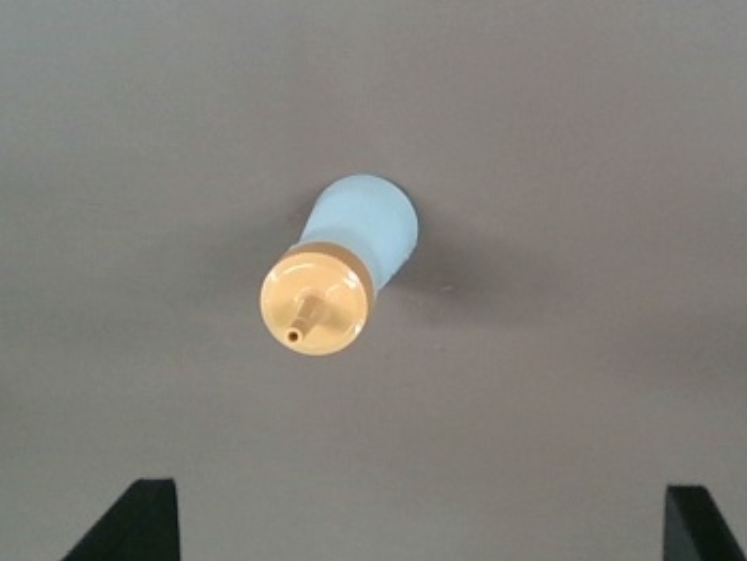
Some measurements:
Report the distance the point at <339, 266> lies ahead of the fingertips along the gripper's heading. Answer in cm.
23.6 cm.
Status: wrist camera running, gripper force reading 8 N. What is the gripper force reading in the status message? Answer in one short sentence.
The gripper force reading is 8 N.
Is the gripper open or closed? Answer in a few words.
Open, with its fingers apart.
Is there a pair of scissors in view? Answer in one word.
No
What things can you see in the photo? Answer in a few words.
A light blue bottle with a yellow-orange spouted top, and two dark gripper fingertips.
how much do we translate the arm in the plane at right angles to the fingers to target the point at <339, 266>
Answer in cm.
5.6 cm left, then 0.1 cm up.
